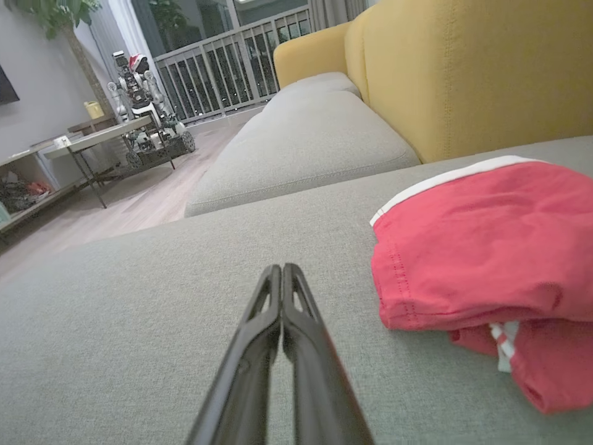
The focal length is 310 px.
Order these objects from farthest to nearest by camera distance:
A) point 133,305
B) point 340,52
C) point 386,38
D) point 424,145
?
point 340,52, point 386,38, point 424,145, point 133,305

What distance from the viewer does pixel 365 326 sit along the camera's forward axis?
0.735 feet

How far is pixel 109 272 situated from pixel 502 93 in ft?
2.26

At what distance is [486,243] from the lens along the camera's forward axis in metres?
0.20

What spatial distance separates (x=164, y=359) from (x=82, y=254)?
0.37 m

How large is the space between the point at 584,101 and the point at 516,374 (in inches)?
23.80

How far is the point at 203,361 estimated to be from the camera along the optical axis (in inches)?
9.07

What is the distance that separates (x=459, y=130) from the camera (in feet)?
1.95

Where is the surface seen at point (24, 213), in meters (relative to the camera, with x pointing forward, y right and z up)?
(2.016, -1.927, 0.070)

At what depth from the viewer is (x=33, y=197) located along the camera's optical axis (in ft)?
7.16

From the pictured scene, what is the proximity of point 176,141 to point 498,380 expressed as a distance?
129.60 inches

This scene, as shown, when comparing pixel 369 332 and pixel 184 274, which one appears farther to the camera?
pixel 184 274

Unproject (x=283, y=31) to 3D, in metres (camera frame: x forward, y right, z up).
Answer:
(3.652, -0.152, 2.193)

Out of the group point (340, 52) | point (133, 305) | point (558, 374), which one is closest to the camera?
point (558, 374)

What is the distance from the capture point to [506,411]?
162 millimetres

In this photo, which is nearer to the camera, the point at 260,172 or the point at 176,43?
the point at 260,172

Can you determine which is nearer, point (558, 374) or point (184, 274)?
point (558, 374)

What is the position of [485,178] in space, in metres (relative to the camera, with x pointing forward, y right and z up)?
(0.252, 0.150, 0.034)

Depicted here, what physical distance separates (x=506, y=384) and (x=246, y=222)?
12.86 inches

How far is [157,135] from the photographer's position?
3.02 metres

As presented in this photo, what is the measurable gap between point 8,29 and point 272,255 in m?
3.64

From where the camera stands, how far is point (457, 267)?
0.19 m

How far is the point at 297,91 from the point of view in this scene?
1.98 m
